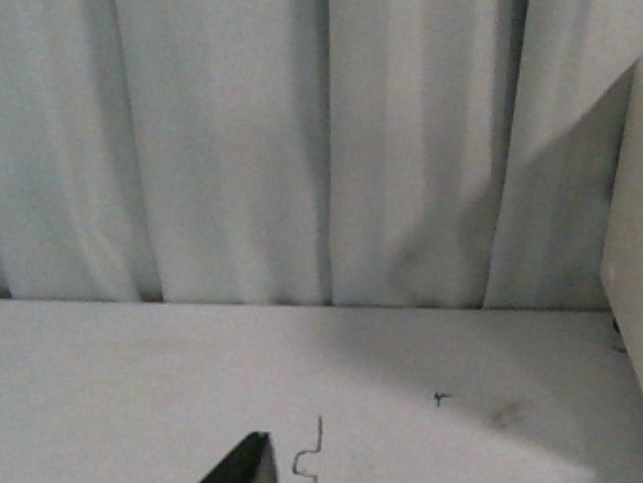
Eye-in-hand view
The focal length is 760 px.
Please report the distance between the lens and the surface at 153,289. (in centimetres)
It's 60.8 centimetres away.
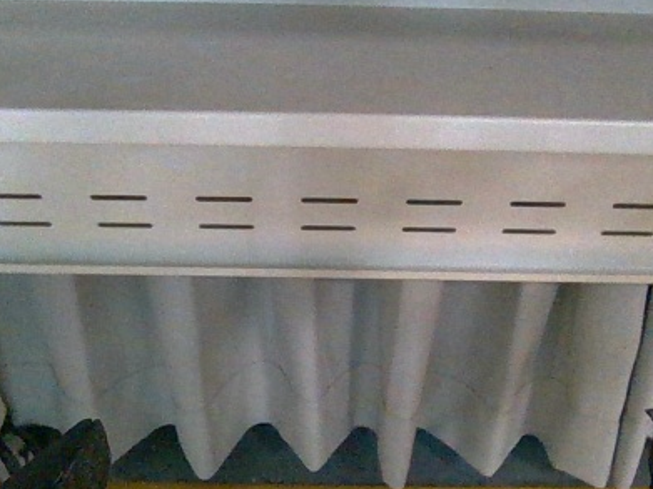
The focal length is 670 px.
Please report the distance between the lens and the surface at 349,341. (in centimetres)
It's 74.3 centimetres away.
